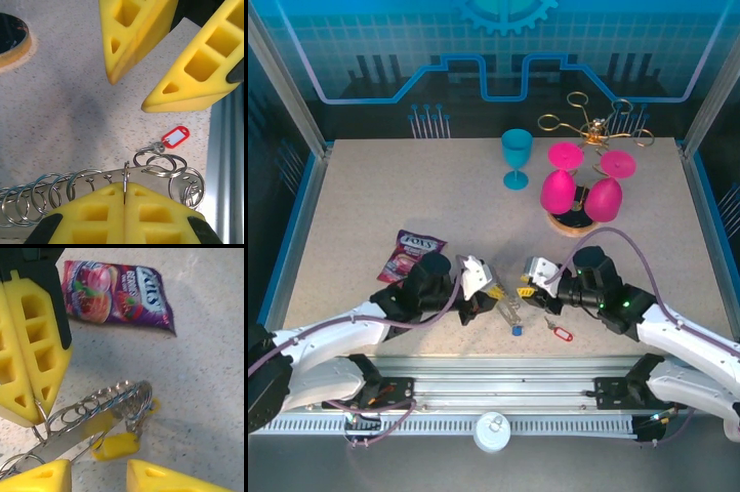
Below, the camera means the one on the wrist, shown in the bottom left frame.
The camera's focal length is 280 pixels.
Input: The yellow key near (x=115, y=445) left of the gripper?
Output: no
Input: What is the depth value of the yellow key near (x=115, y=445)? Say it as you would aloud.
Output: twenty-five centimetres
